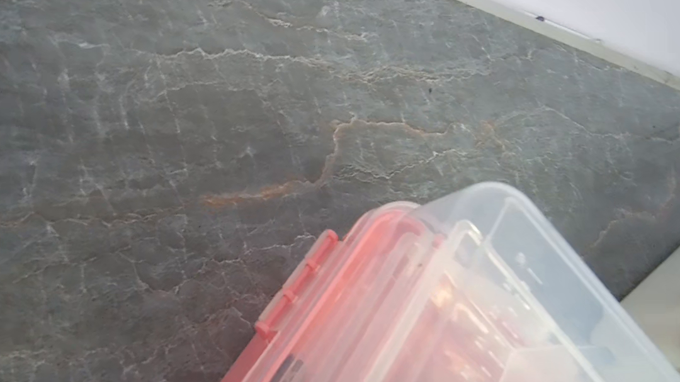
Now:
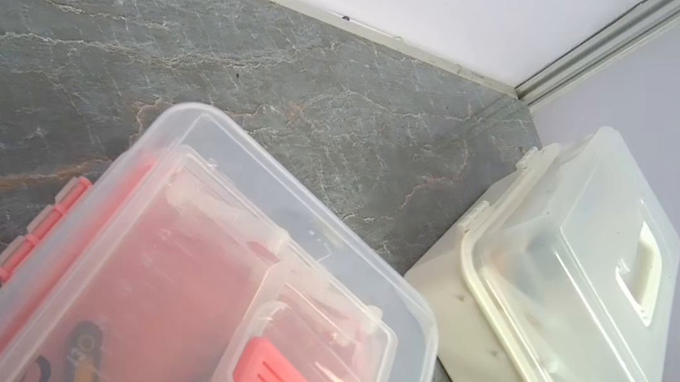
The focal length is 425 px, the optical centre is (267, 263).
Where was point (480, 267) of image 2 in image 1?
out of view
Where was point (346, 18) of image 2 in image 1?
[541, 19]
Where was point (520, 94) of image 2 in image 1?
out of view
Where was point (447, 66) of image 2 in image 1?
[656, 75]
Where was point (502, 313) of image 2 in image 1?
out of view
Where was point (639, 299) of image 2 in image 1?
out of view
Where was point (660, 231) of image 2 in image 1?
out of view
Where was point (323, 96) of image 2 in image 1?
[516, 113]
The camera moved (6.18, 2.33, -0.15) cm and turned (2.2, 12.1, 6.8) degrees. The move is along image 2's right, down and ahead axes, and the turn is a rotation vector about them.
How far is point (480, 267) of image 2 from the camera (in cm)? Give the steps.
Same point in image 1: out of view, so can't triangulate
Estimated depth ≈ 30.3 cm
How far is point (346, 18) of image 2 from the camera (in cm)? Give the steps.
Same point in image 1: (541, 19)
Lens distortion: small, but non-square pixels can throw off triangulation
Estimated depth ≈ 48.2 cm
